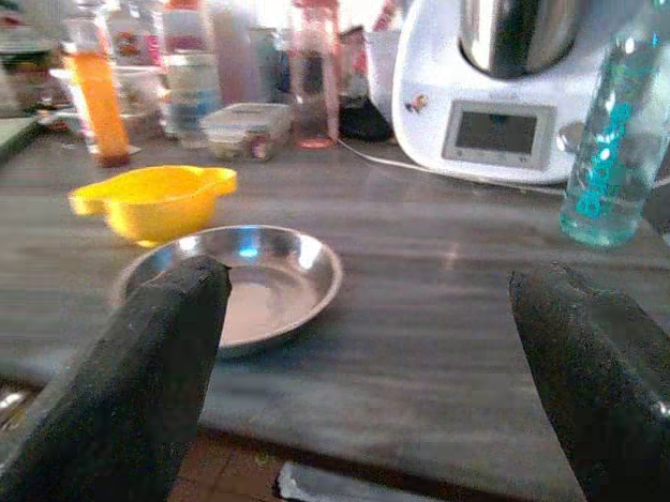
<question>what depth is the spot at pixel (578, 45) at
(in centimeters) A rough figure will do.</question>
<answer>approx. 53 centimeters</answer>
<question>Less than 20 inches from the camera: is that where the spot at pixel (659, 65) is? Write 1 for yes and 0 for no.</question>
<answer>1</answer>
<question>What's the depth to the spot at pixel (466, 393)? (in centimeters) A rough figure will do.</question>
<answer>approx. 25 centimeters</answer>
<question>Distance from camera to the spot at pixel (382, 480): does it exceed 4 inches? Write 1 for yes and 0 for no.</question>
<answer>1</answer>
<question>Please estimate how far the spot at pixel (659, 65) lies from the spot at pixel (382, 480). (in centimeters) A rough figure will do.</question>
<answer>approx. 36 centimeters</answer>
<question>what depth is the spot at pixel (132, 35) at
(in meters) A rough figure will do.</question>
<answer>approx. 0.74 meters</answer>
